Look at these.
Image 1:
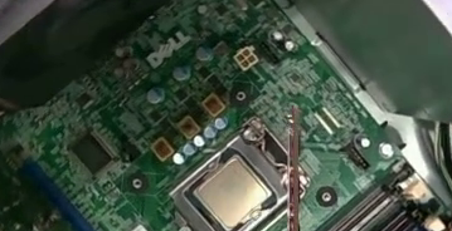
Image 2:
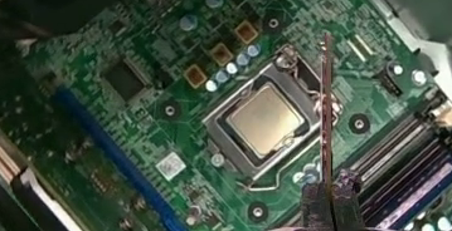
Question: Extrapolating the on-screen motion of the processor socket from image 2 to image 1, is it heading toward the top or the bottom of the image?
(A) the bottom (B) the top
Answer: A

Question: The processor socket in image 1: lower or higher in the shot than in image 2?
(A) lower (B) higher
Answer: A

